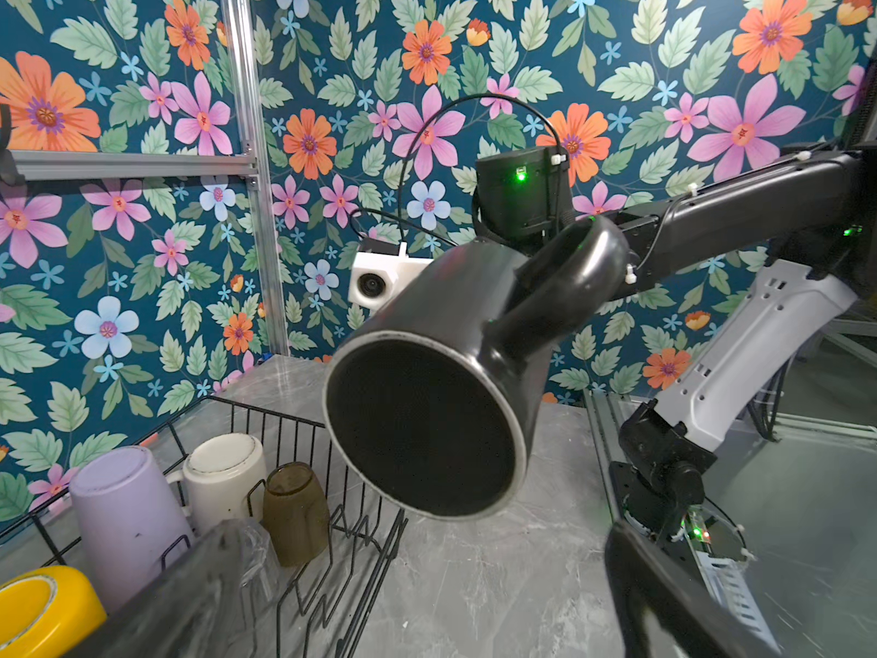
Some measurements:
The side offset from the fingertips to the white mug at 222,471 works out to 0.22 m to the left.
Measured along the approach axis, the fingertips are short of the white mug at 222,471 by 0.24 m.
From the end effector fingertips to the lettered mug at 126,505 it is 0.36 m.
Of the black mug at 444,357 and the yellow mug at 32,620, the one closer to the gripper's fingertips is the black mug.
